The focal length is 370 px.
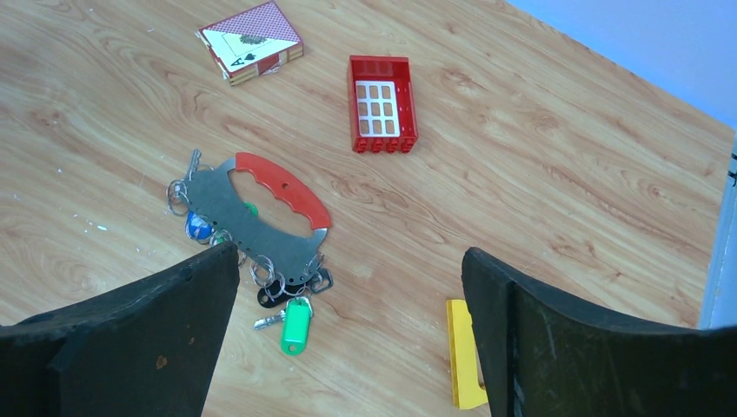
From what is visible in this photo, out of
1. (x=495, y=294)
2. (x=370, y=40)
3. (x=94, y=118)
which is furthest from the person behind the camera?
(x=370, y=40)

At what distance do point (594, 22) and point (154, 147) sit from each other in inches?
21.22

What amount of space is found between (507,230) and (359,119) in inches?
7.77

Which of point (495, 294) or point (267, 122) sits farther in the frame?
point (267, 122)

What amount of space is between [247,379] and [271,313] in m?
0.058

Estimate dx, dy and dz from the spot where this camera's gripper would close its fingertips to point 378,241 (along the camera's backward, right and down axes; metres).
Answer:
(-0.225, 0.020, 0.018)

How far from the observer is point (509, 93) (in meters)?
0.452

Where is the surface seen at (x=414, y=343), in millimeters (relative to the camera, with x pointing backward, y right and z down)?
(-352, 47, 130)

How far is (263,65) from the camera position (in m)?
0.395

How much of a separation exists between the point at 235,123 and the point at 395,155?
170 millimetres

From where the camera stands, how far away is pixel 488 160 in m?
0.421

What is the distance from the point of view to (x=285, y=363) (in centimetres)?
32.9

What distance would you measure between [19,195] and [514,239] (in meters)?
0.479

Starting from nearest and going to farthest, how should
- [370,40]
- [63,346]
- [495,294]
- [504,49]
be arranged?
[63,346] → [495,294] → [370,40] → [504,49]

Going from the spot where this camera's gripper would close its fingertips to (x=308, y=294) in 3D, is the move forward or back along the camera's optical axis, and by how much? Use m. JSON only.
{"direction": "forward", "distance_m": 0.198}

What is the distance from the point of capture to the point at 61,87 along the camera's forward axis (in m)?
0.366

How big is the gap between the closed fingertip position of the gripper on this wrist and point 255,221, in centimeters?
22.6

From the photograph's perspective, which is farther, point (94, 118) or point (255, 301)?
point (94, 118)

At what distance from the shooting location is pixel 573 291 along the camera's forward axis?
1.288ft

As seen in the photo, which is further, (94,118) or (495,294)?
(94,118)

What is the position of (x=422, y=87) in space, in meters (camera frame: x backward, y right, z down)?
(-0.435, 0.068, -0.139)

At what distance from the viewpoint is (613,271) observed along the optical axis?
407 millimetres

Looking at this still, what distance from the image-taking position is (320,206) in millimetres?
371

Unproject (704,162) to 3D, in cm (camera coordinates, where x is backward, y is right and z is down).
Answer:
(-47.0, 43.3, -5.6)

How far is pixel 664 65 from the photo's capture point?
0.472m

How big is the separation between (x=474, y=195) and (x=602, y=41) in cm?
29.1

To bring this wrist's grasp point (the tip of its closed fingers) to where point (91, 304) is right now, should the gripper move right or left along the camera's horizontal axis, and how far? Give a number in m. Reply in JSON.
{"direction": "left", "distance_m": 0.058}
